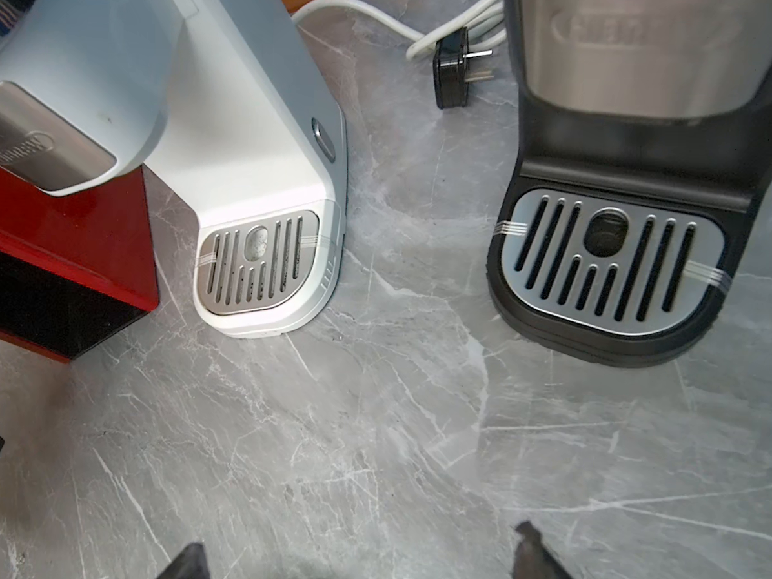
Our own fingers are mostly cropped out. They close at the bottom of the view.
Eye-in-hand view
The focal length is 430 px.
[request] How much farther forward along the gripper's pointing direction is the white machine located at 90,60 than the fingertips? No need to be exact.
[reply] About 0.12 m
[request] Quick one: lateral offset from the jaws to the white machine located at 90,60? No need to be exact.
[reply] Left: 0.10 m
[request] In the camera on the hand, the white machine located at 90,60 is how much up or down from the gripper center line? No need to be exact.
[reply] Up: 0.10 m
